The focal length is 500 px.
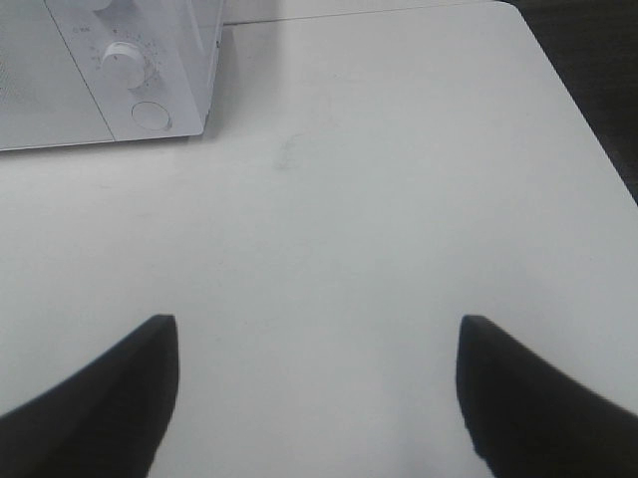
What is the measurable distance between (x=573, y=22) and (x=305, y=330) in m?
2.09

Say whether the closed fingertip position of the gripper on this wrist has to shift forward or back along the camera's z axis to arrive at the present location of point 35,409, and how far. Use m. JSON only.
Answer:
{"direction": "back", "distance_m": 0.044}

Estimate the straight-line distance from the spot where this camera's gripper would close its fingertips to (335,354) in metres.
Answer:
0.26

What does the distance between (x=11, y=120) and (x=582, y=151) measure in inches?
22.18

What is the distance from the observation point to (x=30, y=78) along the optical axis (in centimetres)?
46.0

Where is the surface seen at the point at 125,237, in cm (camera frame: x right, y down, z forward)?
(-17.7, 1.6, 45.6)

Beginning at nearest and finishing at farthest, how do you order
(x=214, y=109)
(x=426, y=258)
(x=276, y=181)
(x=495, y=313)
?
(x=495, y=313) → (x=426, y=258) → (x=276, y=181) → (x=214, y=109)

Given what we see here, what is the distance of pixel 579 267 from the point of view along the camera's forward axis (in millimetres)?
406

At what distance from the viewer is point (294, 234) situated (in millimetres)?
446

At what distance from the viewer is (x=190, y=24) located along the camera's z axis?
491 mm

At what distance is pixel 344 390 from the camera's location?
1.149 ft

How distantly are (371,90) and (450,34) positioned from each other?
6.18 inches

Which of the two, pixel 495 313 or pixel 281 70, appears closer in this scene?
pixel 495 313

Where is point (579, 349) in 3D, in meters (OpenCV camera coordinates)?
(0.187, 0.093, 0.361)

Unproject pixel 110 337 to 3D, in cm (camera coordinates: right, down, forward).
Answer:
(-16.3, 9.1, 39.0)

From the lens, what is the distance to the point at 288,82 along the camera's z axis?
1.967 ft

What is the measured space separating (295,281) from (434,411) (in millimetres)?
146

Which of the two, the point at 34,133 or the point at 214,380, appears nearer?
the point at 214,380

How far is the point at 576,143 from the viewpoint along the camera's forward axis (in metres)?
0.50

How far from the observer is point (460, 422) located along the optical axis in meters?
0.33

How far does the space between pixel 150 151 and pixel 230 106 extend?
107 mm

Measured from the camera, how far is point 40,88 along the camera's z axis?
468 mm

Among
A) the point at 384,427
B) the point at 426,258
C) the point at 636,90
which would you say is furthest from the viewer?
the point at 636,90

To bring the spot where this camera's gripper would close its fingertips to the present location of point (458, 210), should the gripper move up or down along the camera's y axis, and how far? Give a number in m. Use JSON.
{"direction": "up", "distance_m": 0.040}

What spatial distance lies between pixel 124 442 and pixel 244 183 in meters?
0.41

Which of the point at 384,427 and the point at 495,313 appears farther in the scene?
the point at 495,313

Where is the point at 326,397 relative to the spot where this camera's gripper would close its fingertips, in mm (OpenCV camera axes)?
(5, 93, 227)
